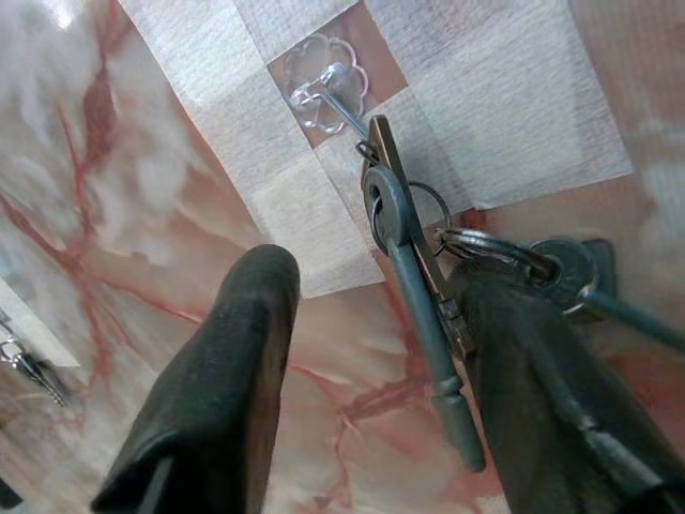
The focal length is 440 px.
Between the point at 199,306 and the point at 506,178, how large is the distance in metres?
0.13

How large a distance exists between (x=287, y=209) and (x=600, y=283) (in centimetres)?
8.7

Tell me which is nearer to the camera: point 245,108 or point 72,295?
point 245,108

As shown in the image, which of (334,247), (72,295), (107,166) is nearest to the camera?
(334,247)

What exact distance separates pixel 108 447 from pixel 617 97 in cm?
36.9

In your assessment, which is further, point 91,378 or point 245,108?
point 91,378

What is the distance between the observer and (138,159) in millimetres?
151

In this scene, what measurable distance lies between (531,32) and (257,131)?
0.07m

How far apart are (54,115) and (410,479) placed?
0.647 ft

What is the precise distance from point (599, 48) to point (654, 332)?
0.214 ft

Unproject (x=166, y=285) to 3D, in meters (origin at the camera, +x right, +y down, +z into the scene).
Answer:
(-0.075, 0.012, 0.182)

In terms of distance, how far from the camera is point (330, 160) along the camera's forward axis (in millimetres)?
119

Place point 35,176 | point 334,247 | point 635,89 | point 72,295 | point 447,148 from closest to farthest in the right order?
point 635,89
point 447,148
point 334,247
point 35,176
point 72,295

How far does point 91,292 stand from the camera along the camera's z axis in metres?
0.21

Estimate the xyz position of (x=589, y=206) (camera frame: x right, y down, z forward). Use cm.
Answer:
(5.5, -1.1, 9.6)

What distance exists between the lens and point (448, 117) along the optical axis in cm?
10.0

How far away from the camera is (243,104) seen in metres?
0.12

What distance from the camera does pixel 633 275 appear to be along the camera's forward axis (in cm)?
9.8

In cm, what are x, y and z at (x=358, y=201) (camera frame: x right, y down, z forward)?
(0.4, -1.5, 12.2)

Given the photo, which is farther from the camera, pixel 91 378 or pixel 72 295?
pixel 91 378

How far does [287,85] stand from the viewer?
0.11m

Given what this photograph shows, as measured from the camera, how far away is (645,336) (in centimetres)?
10.3

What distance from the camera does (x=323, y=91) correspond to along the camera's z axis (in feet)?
0.36
